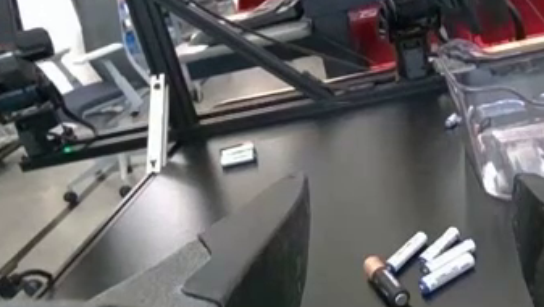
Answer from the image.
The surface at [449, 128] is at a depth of 22 inches.
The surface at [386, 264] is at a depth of 15 inches.
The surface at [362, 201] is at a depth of 19 inches.
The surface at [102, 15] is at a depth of 91 inches.
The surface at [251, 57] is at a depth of 29 inches.
